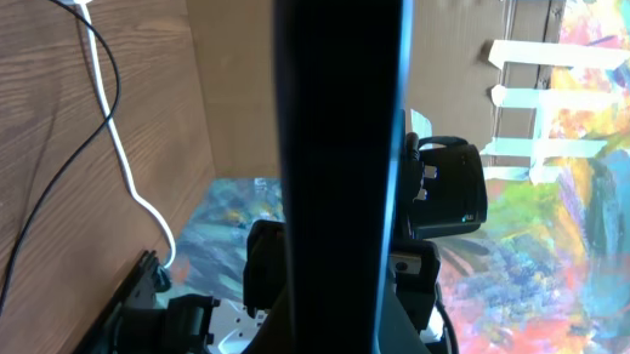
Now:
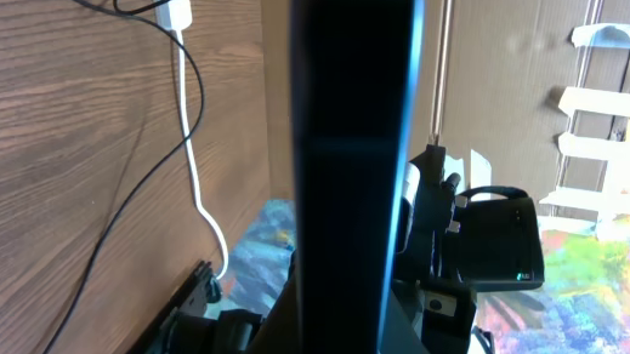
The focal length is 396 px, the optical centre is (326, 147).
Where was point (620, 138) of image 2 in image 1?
[546, 86]
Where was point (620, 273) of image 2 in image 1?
[553, 211]
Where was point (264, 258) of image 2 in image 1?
[217, 240]
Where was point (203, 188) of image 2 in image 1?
[136, 175]
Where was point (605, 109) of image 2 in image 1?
[531, 59]
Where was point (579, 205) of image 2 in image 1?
[513, 153]
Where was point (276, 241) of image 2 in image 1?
[227, 221]
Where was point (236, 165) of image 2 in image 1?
[172, 147]
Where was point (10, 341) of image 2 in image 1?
out of view
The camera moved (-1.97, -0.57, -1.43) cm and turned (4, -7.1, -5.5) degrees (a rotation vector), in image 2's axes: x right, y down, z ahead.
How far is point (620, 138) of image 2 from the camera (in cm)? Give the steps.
In image 1: (546, 86)
Lens distortion: small
Corrected for the turn = (546, 86) rotated by (-4, 7.1, 5.5) degrees = (618, 136)
Parallax in x = 618 - 620 = -2 px, too small to triangulate
Estimated depth: about 91.0 cm
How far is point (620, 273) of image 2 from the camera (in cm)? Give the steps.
In image 1: (553, 211)
Lens distortion: small
Corrected for the turn = (553, 211) rotated by (-4, 7.1, 5.5) degrees = (619, 273)
Parallax in x = 619 - 620 = -1 px, too small to triangulate
Estimated depth: about 101.9 cm
